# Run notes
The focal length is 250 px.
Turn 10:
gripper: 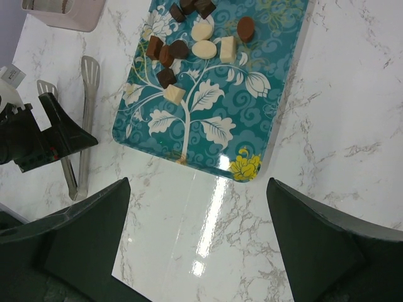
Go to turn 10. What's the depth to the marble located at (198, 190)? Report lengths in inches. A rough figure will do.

14

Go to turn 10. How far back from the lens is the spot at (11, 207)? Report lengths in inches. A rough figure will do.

22

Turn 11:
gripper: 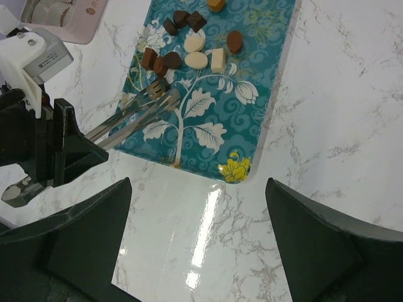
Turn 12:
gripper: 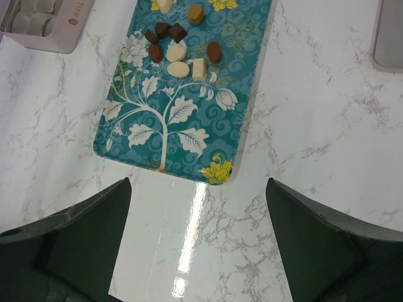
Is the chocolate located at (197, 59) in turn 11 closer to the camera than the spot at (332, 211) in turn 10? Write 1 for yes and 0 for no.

0

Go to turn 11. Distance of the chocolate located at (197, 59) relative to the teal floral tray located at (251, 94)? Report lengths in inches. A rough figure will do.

4

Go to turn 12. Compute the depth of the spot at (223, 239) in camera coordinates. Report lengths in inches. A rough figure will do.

14

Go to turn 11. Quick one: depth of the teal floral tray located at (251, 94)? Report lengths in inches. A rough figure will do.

15

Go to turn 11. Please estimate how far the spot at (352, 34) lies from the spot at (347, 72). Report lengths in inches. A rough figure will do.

2

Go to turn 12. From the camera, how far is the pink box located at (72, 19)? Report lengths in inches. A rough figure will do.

20

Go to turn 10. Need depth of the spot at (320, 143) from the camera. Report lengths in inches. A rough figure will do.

12

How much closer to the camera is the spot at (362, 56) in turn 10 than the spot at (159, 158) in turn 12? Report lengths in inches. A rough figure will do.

5

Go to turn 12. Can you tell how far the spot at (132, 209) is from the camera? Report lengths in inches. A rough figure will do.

17

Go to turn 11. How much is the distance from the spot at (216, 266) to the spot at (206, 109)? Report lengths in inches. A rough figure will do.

9

